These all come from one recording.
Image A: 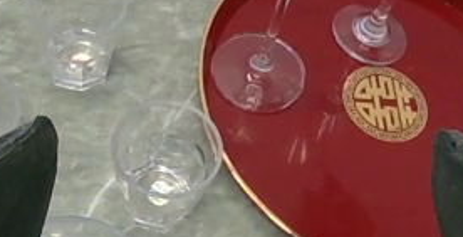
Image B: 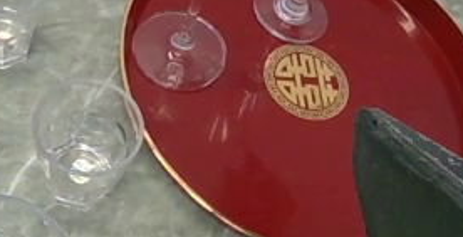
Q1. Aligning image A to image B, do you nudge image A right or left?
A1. left

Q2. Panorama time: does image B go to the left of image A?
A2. no

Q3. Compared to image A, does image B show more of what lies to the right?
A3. yes

